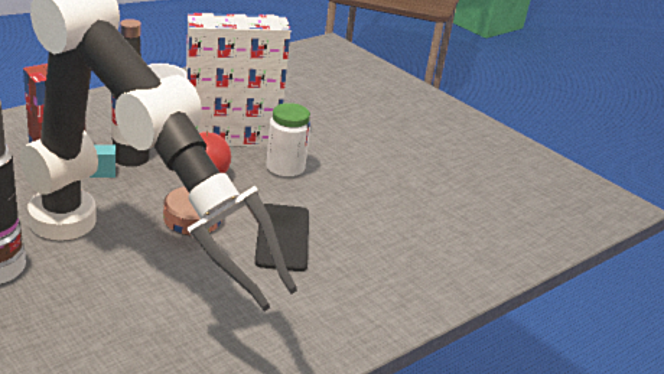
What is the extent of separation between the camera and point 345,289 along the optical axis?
3.768 feet

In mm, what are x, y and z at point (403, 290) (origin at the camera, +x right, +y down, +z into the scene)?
(95, 139, 1162)

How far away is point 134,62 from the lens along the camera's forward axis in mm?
990

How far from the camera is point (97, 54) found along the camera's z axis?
0.977 m

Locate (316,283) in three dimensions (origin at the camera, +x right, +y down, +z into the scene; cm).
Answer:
(-2.0, 13.0, 115.1)

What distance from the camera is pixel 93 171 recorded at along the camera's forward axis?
1.149m

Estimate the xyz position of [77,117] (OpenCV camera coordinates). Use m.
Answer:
(-0.325, -0.089, 1.066)

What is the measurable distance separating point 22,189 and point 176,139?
39.6 centimetres

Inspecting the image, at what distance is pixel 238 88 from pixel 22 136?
37.1 cm

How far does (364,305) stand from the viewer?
112.6 centimetres

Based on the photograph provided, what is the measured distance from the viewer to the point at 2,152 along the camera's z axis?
0.988m

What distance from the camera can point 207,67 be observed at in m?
1.344

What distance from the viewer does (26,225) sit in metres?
1.173

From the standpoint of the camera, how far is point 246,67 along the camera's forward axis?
135.6 cm

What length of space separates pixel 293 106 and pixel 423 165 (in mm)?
253

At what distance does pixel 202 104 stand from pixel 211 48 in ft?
0.327
